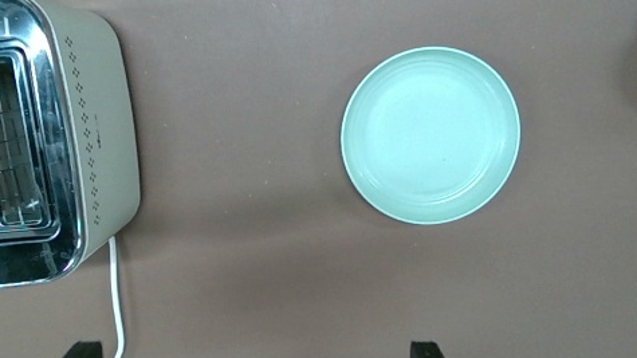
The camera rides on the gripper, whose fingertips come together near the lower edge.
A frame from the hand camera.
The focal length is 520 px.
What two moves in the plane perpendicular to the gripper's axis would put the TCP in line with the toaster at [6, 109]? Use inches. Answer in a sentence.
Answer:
The sideways and vertical offset from the gripper's axis to the toaster at [6, 109] is 9.4 inches to the left and 3.1 inches up.
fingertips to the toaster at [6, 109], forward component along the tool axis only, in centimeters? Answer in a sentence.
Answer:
The forward distance from the fingertips along the gripper's axis to the toaster at [6, 109] is 29.2 centimeters.
